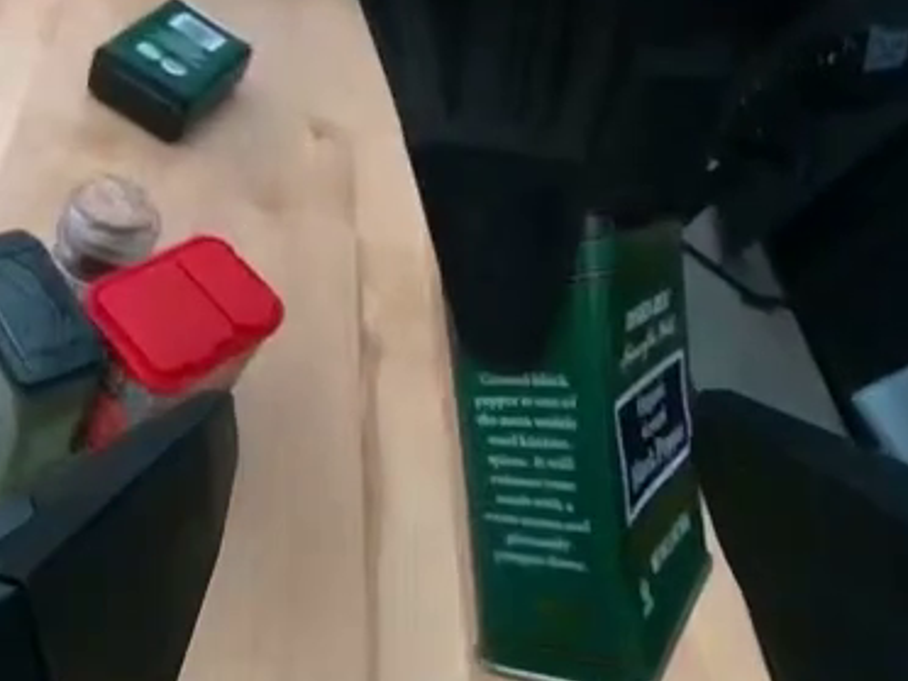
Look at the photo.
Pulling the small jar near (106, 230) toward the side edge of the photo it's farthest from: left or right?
right
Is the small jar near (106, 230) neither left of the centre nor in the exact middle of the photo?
no
